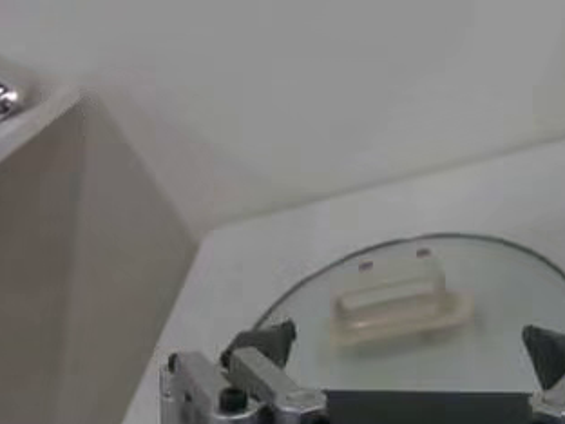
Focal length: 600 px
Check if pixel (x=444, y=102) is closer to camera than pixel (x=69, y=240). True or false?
true
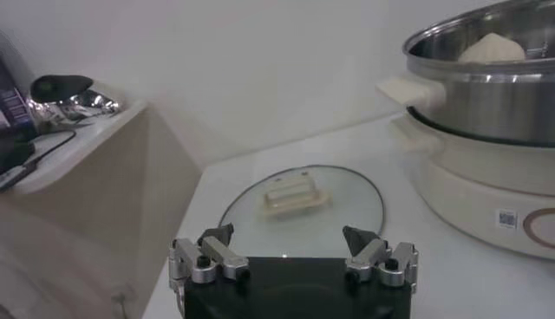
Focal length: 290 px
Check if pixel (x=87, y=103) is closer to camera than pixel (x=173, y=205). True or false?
true
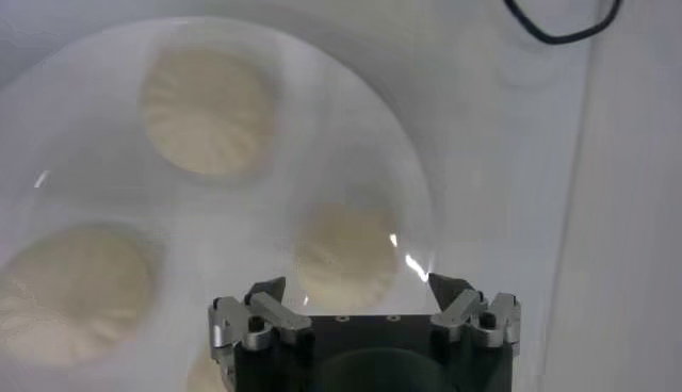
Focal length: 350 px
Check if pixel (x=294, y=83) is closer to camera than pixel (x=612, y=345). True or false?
true
